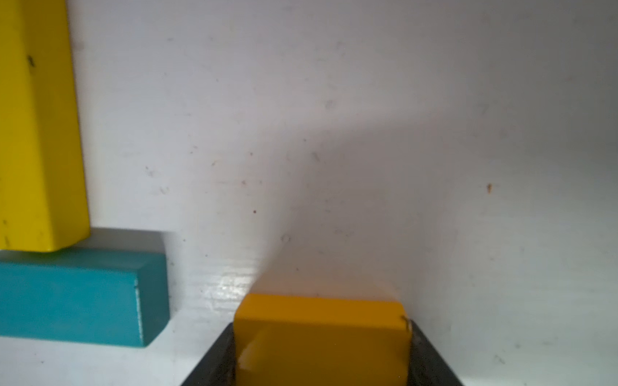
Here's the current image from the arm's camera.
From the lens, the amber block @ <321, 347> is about 7.9 centimeters away.
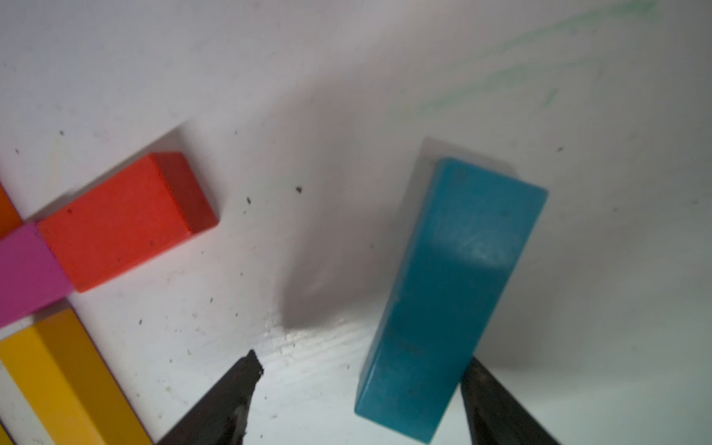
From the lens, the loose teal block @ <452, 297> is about 8.2 centimeters away.
